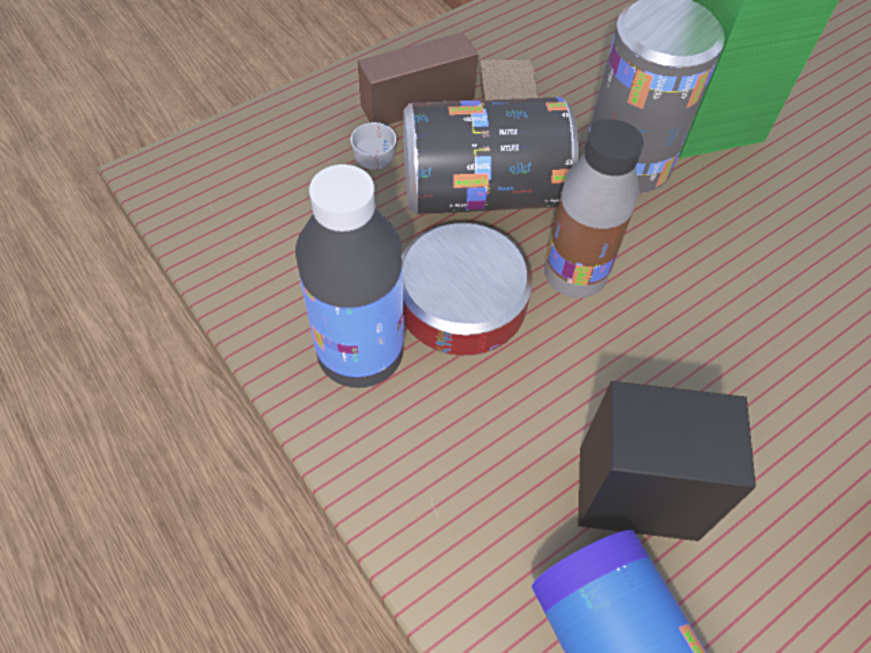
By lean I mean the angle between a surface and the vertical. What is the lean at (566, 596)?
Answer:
42 degrees.
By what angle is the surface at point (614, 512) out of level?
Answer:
90 degrees.
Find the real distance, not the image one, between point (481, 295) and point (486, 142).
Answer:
0.101 m.
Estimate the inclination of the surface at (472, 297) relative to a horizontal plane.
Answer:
0 degrees.
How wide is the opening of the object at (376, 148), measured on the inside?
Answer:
0.031 m.
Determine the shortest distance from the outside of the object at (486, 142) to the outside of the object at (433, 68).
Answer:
0.038 m.
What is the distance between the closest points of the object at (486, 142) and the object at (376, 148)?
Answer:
0.010 m.
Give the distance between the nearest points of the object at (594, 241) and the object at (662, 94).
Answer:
0.055 m.
